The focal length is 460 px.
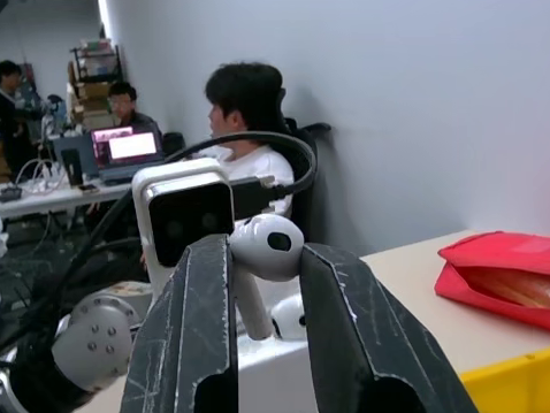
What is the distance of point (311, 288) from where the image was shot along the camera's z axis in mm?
90

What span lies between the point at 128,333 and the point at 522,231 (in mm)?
795

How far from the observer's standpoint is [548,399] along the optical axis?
1.359ft

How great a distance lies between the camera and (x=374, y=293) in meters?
0.07

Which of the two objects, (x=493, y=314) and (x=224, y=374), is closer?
(x=224, y=374)

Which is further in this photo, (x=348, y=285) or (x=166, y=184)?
(x=166, y=184)

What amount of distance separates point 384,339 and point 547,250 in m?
0.69

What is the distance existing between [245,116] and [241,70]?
0.405ft

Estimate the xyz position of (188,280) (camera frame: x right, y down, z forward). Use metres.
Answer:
(-0.014, 0.012, 0.074)

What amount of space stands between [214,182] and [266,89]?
1.06 meters

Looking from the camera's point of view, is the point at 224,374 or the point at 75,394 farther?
the point at 75,394

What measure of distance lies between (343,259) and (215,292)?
1.02 inches

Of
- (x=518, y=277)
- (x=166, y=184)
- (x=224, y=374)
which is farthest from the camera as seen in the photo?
(x=518, y=277)

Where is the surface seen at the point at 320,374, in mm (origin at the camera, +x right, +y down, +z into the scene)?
(8, 30, 80)

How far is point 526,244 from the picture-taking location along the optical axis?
0.70 meters

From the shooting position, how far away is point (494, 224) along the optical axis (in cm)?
91.4

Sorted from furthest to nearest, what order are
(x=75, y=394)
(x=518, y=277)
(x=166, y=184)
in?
(x=518, y=277) → (x=75, y=394) → (x=166, y=184)

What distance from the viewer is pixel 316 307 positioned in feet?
0.28

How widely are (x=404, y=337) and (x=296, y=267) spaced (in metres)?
0.04

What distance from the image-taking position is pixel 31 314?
289 millimetres

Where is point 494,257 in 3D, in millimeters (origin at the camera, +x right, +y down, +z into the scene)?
(306, 72, 661)

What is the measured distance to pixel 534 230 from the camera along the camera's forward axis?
842mm

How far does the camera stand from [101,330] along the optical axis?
27.7 centimetres
